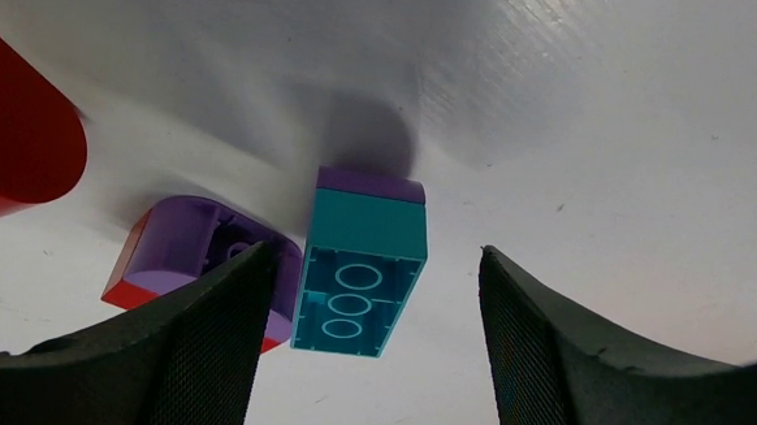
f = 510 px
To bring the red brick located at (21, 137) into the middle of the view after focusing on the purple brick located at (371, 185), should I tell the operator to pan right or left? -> Left.
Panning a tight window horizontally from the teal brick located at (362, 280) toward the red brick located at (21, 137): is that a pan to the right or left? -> Left.
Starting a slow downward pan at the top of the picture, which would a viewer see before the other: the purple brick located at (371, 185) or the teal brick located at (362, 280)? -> The purple brick.
